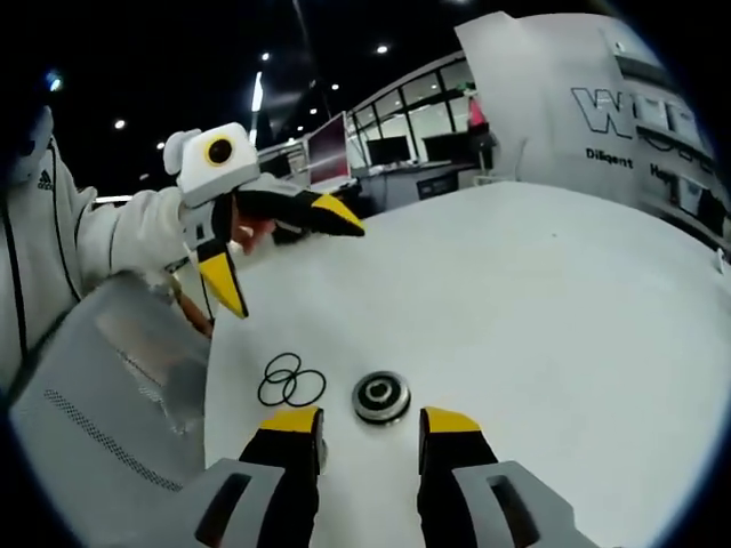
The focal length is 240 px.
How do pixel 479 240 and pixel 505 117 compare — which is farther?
pixel 505 117

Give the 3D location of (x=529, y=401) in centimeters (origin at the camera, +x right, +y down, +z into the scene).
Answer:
(11.8, 8.2, 13.5)

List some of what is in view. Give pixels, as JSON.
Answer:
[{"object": "white sleeve", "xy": [149, 232]}, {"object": "wall", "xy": [611, 154]}]

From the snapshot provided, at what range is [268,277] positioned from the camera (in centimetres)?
46.6

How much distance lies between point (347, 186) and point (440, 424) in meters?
0.707

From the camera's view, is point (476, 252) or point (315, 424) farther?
point (476, 252)

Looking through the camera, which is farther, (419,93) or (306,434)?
(419,93)

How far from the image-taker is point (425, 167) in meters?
1.954

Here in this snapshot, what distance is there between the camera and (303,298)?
0.352m

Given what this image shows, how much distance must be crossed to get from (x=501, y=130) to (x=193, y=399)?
8.498ft

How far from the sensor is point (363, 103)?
354.2cm

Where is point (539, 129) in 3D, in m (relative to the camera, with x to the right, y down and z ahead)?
(1.471, -1.385, 1.330)

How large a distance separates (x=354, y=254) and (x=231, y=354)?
28.8cm

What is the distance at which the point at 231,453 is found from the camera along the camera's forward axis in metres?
0.145

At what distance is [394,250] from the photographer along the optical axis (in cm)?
43.2

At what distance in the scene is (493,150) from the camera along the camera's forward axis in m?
1.835

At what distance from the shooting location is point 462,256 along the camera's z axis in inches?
13.95
